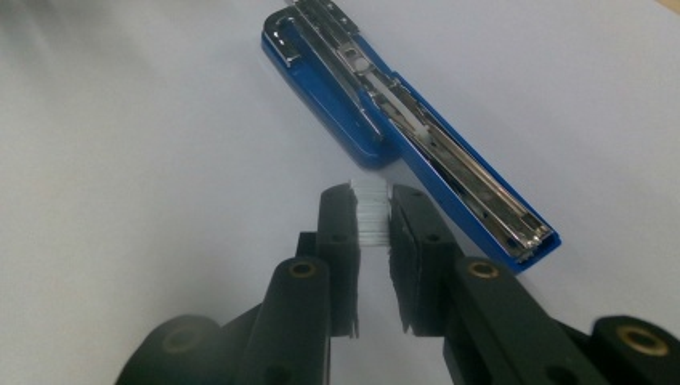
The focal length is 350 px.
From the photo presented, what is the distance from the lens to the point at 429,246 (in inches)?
2.91

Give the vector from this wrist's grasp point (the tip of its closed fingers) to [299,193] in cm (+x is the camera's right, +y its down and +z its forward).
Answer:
(-3.0, -0.6, 7.6)

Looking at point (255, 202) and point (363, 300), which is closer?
point (363, 300)

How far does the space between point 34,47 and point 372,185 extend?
11.22 inches

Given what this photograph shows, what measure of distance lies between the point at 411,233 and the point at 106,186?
7.32 inches

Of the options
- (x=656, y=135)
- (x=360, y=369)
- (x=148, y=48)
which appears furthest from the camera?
(x=148, y=48)

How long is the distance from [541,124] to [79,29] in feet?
1.065

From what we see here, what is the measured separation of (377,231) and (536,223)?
75 mm

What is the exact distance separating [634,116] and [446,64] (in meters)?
0.113

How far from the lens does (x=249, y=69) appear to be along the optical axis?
0.231 meters

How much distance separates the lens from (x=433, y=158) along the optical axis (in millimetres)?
157

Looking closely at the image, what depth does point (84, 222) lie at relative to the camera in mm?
185

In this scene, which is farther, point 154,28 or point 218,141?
point 154,28

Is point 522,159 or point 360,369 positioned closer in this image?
point 360,369

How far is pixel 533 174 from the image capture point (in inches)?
7.43

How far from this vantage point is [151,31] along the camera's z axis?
252 millimetres

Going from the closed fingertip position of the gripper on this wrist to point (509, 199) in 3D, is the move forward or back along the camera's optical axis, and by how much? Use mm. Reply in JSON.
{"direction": "forward", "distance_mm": 29}

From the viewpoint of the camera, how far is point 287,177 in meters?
0.193

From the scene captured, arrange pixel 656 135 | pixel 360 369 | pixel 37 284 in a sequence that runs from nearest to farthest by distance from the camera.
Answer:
pixel 360 369 < pixel 37 284 < pixel 656 135

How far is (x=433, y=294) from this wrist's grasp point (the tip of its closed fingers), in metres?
0.042

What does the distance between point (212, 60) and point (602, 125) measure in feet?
0.812

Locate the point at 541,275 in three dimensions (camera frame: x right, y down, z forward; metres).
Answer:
(0.096, 0.039, 0.164)

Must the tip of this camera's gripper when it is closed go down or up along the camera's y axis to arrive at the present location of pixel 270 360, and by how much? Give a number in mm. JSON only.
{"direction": "down", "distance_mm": 17}

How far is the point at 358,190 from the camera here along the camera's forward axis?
0.109 meters

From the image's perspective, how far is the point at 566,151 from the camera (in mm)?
195

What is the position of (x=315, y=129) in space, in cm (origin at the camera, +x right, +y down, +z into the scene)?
(-1.4, -3.7, 20.7)

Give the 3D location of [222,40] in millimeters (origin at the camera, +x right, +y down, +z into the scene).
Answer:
(-83, -107, 245)
